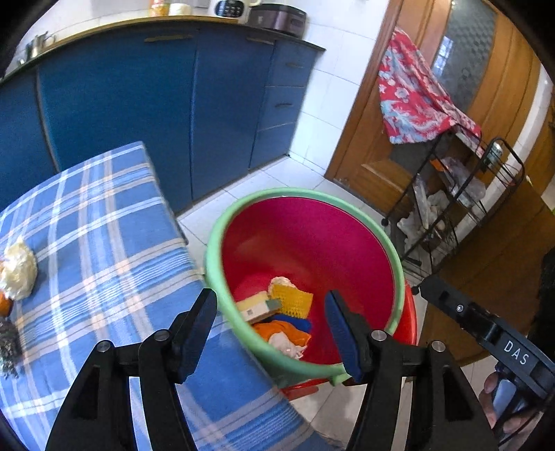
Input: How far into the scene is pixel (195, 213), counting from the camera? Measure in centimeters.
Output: approximately 92 centimeters
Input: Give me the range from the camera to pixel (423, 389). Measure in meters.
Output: approximately 0.05 meters
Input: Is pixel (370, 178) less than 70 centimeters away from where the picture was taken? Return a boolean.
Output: false
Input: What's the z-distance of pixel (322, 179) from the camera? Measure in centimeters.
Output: approximately 130 centimeters
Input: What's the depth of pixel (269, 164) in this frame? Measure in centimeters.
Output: approximately 128 centimeters
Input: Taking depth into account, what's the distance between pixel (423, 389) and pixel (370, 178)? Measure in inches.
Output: approximately 50 inches
